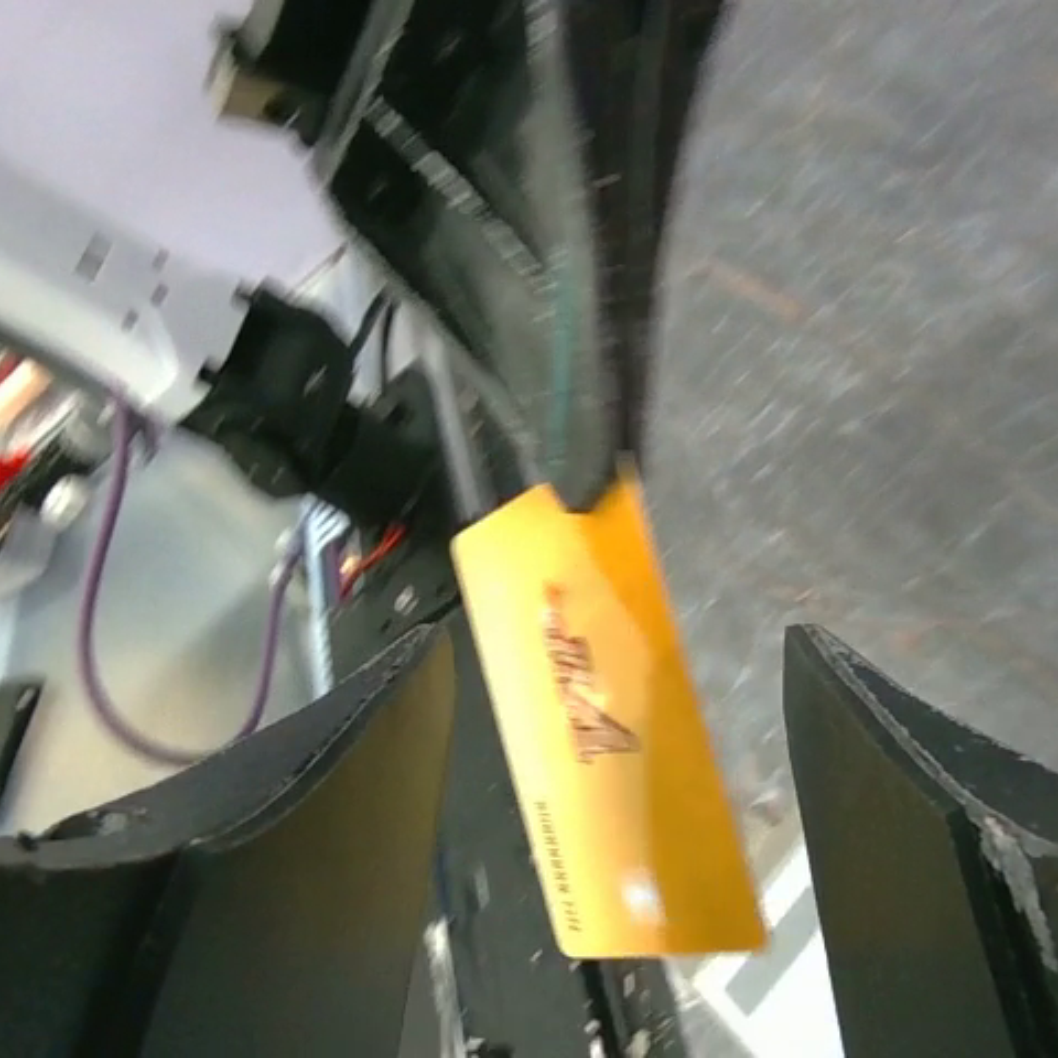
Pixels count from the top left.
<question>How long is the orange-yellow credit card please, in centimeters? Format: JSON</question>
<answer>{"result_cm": 8.3}</answer>
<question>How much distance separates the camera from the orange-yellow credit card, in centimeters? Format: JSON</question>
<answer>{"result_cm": 16.2}</answer>
